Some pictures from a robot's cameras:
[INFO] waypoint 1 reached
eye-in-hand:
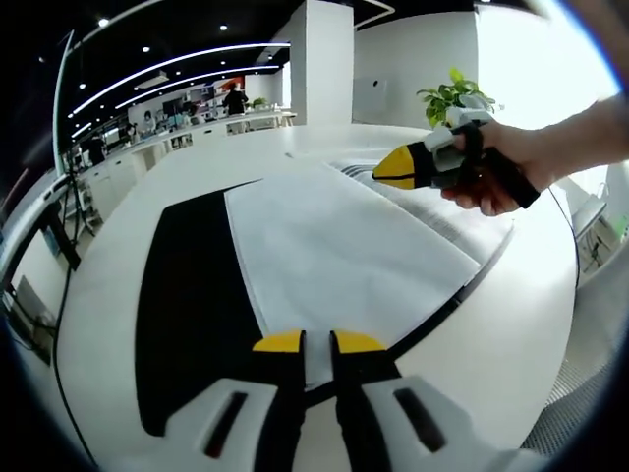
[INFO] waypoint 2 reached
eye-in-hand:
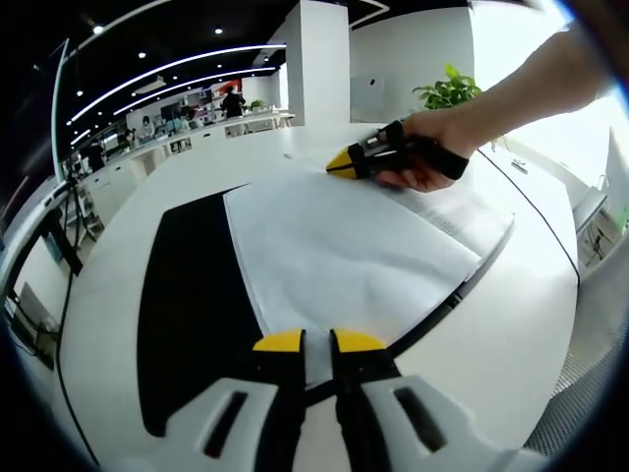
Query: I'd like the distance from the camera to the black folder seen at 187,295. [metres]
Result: 0.146 meters.
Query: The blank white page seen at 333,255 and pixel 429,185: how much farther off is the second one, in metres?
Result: 0.063 meters.
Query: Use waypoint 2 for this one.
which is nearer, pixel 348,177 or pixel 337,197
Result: Pixel 337,197.
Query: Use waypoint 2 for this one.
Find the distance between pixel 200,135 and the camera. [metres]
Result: 1.760 meters.
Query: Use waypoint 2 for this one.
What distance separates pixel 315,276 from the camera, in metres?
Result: 0.159 meters.
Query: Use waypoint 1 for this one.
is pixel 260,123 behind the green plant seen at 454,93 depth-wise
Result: Yes.
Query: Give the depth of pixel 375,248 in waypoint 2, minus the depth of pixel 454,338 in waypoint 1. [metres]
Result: 0.068 meters.
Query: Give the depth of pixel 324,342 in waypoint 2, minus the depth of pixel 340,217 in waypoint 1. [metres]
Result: -0.108 meters.
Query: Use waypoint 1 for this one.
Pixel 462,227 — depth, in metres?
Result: 0.201 meters.
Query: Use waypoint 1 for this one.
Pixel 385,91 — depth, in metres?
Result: 2.507 meters.
